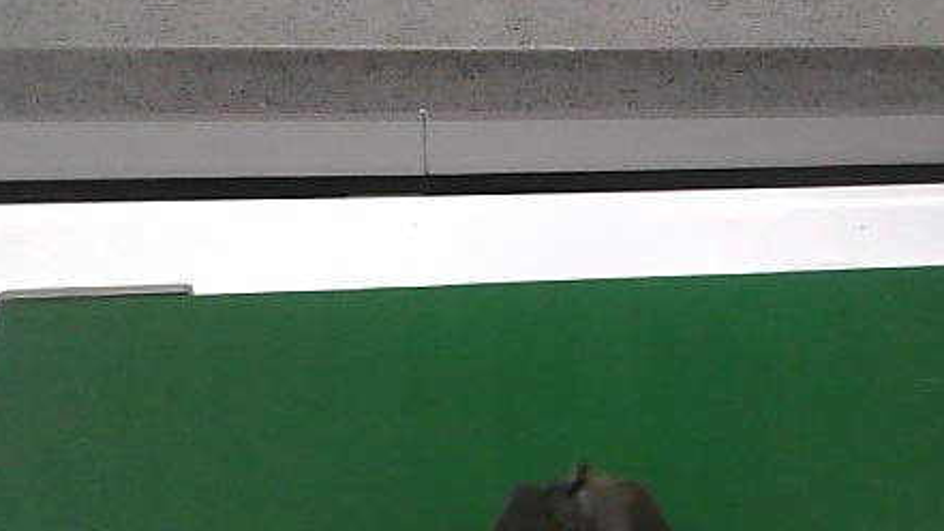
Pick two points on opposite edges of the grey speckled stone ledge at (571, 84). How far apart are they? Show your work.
True size ~ 3.5 cm
Opposite edges: (571, 50), (571, 112)
Size in the image = 112 - 50 = 62 px
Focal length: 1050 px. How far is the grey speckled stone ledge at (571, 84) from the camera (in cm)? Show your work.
Depth = focal length * true size / size in the image = 1050 * 3.5 / 62 = 59.3 cm
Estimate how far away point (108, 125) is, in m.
0.566
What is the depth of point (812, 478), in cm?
37.4
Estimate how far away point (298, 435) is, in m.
0.379
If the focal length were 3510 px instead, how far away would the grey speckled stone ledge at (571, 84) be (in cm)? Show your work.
Depth = focal length * true size / size in the image = 3510 * 3.5 / 62 = 198.1 cm
